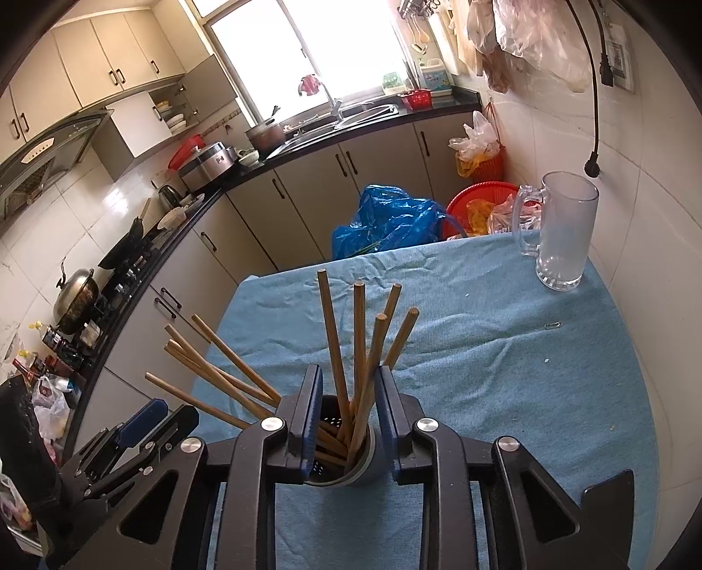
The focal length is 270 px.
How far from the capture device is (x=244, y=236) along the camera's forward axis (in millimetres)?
1520

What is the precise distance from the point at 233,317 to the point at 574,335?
58.9cm

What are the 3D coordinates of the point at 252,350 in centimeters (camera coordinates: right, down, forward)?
(-16.2, 8.2, 43.9)

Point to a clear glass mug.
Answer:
(562,232)

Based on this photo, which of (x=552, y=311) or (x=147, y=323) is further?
(x=147, y=323)

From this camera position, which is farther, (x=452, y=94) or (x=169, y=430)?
(x=452, y=94)

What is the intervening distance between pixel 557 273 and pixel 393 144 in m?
1.059

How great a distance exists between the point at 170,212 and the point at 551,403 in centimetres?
175.1

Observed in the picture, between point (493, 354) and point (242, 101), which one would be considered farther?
point (242, 101)

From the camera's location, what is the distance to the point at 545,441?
7.68 inches

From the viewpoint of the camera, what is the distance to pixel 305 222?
149.4cm

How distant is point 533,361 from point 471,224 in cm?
57.5

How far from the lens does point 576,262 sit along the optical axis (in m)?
0.260

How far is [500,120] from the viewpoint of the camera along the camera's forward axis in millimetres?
720

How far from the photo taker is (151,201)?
52.31 inches

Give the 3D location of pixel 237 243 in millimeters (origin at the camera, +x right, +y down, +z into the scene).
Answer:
(-635, -347, 1452)

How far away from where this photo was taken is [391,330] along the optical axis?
0.365 meters

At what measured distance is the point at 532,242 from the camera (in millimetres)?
364
